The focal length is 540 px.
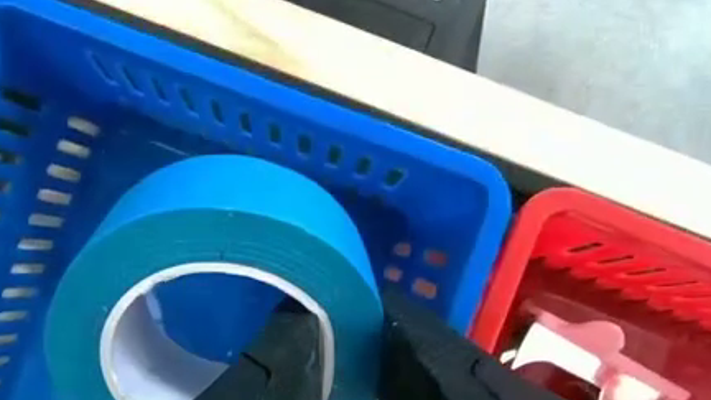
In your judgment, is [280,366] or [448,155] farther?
[448,155]

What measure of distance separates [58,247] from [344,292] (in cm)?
9.2

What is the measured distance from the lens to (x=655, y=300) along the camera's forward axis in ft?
0.446

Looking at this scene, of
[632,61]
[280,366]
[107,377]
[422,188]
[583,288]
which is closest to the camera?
[280,366]

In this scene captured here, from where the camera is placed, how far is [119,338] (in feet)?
0.313

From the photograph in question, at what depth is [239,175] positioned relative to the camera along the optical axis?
0.094 meters

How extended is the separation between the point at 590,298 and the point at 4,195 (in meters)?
0.146

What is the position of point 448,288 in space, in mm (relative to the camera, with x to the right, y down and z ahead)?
(17, 17, 102)

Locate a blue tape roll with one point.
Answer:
(209, 288)

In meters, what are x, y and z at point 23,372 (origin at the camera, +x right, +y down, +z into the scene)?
(-0.092, 0.048, 0.137)

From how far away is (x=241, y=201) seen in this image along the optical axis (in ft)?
0.274

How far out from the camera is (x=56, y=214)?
13.3 centimetres

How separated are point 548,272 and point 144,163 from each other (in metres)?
0.112

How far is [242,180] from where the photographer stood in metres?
0.092

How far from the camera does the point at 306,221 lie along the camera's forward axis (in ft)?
0.280

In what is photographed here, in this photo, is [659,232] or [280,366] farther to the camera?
[659,232]

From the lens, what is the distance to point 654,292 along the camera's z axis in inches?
5.08

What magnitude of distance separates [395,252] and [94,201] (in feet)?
0.273
